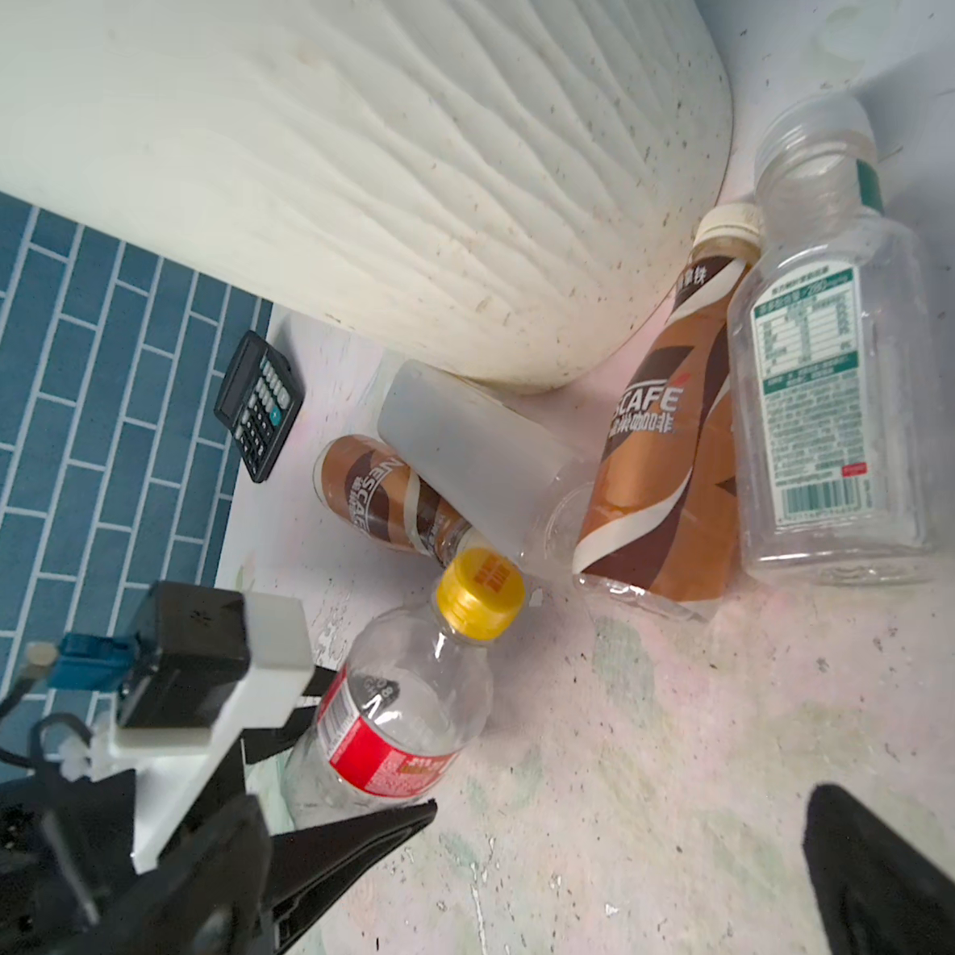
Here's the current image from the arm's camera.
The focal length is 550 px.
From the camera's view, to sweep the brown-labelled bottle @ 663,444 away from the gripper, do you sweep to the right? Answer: yes
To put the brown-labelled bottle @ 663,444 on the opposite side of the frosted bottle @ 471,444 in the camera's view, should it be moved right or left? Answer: left
